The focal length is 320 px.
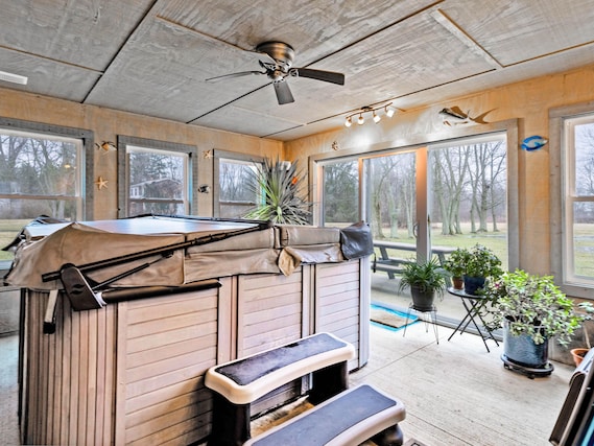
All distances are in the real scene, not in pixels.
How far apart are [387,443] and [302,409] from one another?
66 cm

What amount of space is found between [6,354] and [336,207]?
14.6 ft

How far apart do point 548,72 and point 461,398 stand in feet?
9.91

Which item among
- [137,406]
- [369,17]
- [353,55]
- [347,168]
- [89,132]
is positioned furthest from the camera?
[347,168]

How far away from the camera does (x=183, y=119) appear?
4.69 meters

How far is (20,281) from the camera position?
145 cm

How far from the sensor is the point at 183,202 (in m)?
5.02

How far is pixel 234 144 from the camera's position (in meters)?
5.47

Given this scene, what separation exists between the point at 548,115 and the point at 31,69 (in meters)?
4.94

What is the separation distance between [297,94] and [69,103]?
2804mm

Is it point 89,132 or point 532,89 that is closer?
point 532,89

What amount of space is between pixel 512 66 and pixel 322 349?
299 cm

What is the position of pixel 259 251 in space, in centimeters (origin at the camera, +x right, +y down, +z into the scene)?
(-24, 18, 204)

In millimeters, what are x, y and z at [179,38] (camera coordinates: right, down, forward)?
(-905, -1419, 2478)

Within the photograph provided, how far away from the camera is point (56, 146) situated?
159 inches

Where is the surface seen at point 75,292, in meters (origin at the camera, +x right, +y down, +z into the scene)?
(-0.95, 0.30, 1.39)

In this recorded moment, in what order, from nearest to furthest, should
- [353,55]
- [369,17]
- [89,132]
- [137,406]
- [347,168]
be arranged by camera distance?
[137,406] < [369,17] < [353,55] < [89,132] < [347,168]

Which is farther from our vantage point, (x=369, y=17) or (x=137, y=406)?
(x=369, y=17)

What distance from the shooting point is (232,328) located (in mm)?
1960

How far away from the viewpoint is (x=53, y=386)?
4.85 ft

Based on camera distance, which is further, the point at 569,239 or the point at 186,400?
the point at 569,239

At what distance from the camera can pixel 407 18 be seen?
220 cm

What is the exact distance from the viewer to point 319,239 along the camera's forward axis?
237cm
